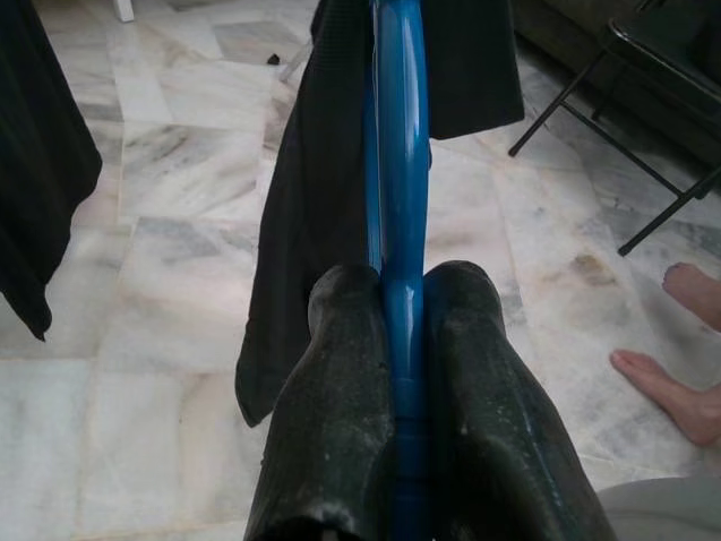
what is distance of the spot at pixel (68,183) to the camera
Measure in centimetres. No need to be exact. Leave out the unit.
84
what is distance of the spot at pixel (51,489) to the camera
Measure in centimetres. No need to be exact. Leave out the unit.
68
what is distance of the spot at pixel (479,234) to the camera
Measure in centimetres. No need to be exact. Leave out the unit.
111
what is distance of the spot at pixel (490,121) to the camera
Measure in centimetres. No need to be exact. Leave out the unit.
17
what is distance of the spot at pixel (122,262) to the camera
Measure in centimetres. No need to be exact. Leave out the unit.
90
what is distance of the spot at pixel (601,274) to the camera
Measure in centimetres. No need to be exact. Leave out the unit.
111
